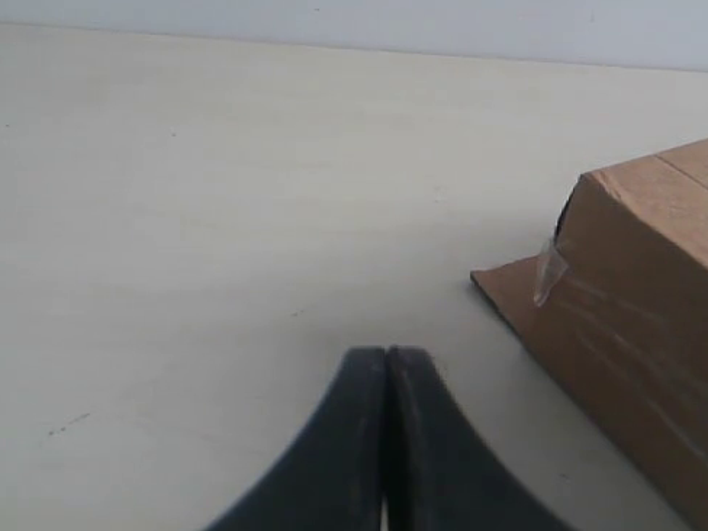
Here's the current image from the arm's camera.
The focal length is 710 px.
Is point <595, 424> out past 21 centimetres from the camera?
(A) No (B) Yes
(B) Yes
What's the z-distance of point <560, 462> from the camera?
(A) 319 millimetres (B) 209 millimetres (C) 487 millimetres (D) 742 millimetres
(A) 319 millimetres
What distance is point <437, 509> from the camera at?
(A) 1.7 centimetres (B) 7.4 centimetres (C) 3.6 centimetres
(B) 7.4 centimetres
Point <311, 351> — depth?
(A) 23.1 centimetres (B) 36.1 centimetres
(B) 36.1 centimetres
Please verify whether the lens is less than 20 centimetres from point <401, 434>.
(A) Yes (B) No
(A) Yes
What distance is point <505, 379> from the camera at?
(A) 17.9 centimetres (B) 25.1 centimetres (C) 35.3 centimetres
(C) 35.3 centimetres
